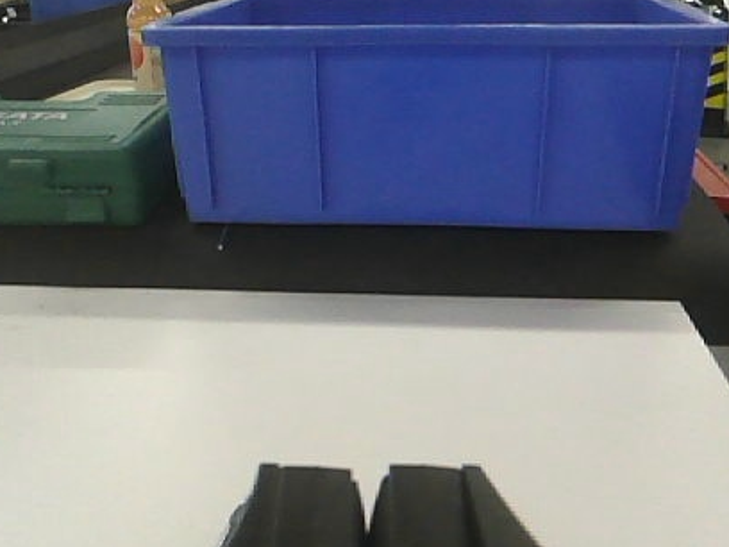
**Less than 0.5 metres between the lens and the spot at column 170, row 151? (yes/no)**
No

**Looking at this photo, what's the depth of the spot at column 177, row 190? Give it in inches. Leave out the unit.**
34.5

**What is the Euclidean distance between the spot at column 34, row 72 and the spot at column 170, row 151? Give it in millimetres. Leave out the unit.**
607

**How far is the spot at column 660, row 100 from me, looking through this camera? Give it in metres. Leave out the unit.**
0.721

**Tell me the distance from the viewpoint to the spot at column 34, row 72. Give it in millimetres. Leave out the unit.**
1383

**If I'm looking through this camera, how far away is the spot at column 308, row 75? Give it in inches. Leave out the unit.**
29.4

